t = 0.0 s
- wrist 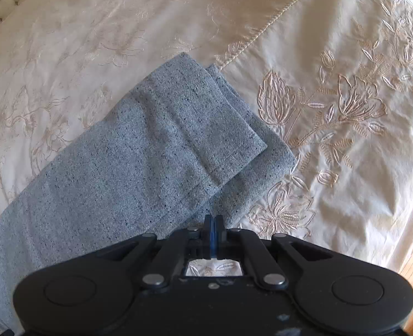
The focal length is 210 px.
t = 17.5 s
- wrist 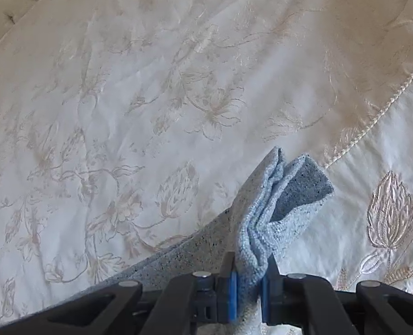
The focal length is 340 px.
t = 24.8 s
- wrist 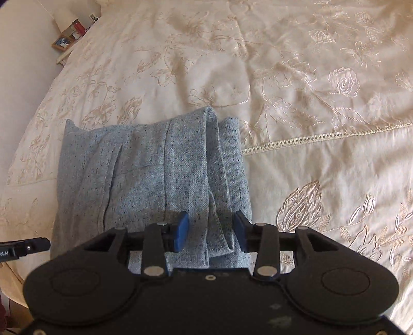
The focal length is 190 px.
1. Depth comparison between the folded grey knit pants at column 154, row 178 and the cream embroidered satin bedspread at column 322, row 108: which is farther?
That's the cream embroidered satin bedspread.
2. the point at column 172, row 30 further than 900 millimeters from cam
no
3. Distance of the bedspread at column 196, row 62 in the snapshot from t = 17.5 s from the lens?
It's roughly 465 millimeters from the lens.
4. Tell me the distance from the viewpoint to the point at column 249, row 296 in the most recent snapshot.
About 46 millimeters from the camera.
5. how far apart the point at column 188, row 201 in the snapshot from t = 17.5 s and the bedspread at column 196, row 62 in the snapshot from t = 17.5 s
226 millimeters
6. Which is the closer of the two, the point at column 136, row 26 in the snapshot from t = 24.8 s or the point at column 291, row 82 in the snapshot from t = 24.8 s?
That's the point at column 291, row 82 in the snapshot from t = 24.8 s.
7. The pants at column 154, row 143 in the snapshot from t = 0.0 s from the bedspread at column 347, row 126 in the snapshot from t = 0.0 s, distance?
Looks like 185 millimeters.
